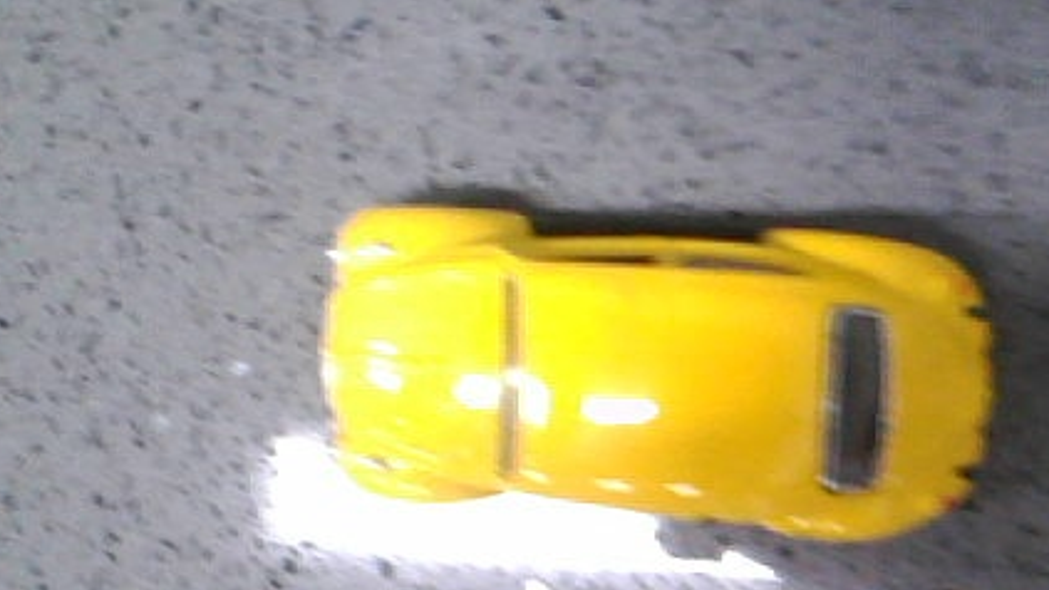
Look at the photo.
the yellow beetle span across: 4.0 cm
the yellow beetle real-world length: 10.3 cm
